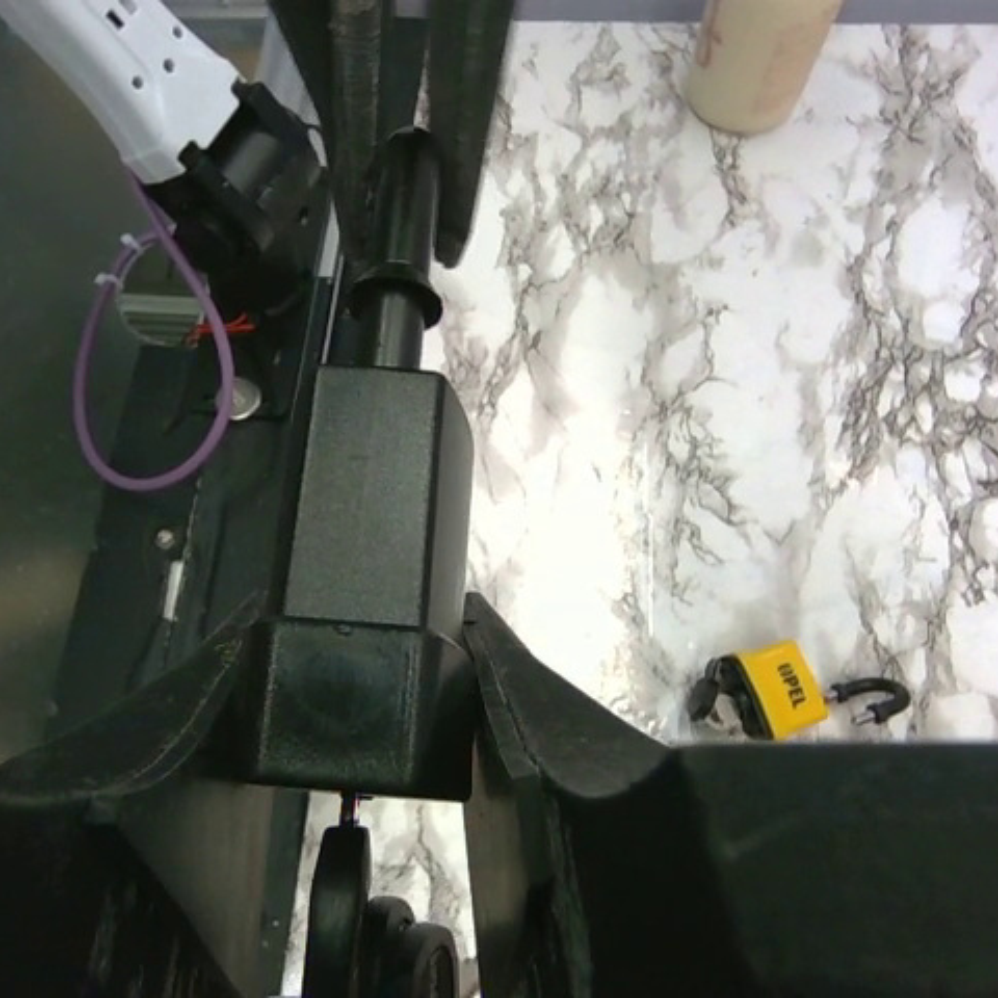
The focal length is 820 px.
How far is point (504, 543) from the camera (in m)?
0.487
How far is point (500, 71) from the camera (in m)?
0.124
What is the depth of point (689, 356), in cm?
51.5
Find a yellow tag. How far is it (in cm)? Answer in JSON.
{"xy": [782, 685], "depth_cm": 41.7}
